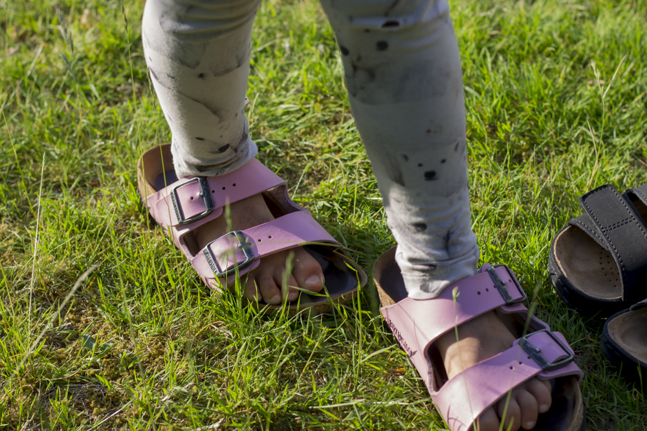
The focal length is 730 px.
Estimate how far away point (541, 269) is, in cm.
53.2
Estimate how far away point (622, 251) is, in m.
0.496
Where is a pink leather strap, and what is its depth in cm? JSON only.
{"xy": [261, 243], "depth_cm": 50.7}
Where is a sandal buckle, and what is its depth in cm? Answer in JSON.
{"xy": [541, 357], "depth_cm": 43.5}
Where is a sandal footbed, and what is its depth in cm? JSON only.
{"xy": [323, 254], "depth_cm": 53.6}
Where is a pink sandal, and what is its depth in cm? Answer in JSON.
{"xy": [248, 242], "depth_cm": 50.5}
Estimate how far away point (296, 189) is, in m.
0.622
